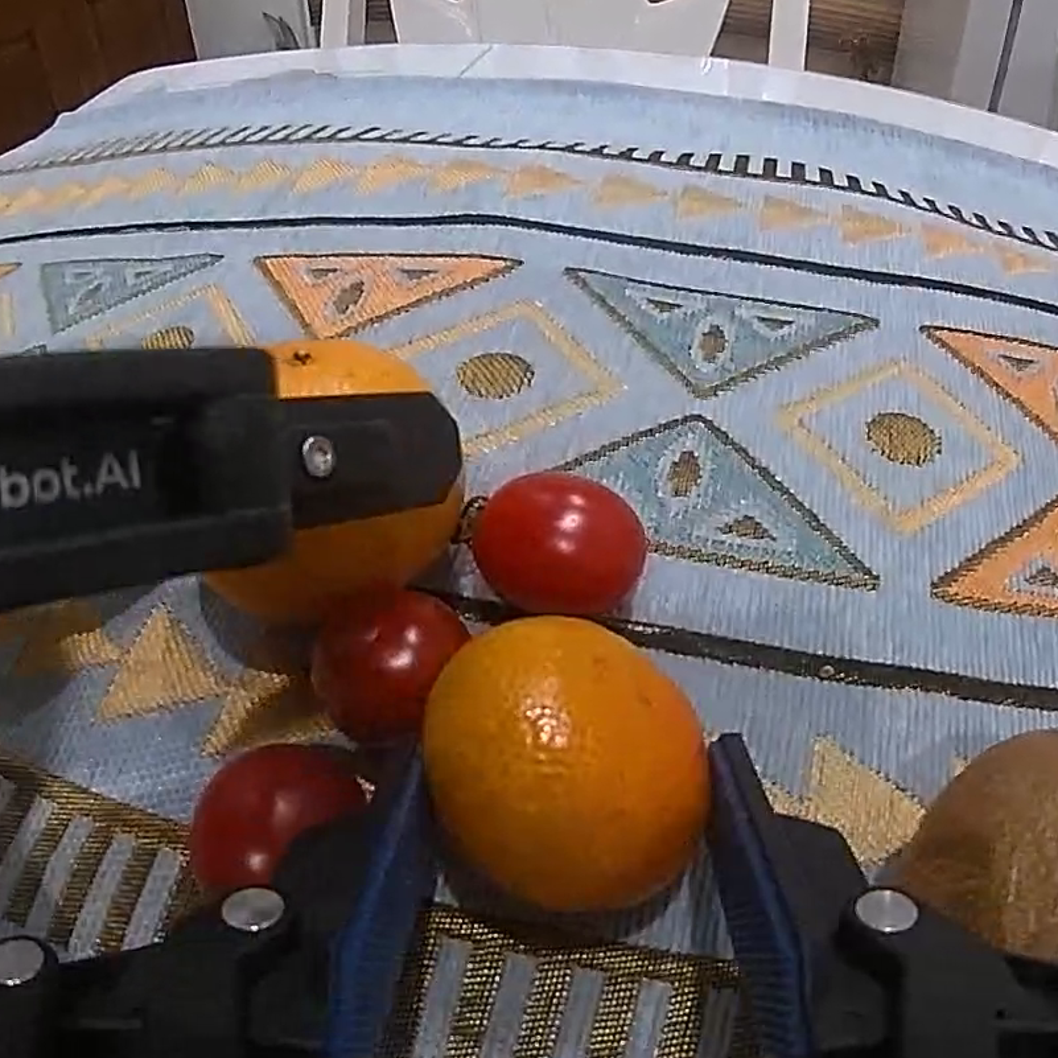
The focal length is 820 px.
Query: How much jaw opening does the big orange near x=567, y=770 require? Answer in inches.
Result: 1.5 inches
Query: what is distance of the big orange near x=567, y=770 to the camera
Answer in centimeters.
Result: 10.0 centimeters
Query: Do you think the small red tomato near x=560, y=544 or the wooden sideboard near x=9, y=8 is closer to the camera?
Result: the small red tomato
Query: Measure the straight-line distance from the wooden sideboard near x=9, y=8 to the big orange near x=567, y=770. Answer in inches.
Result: 61.2 inches
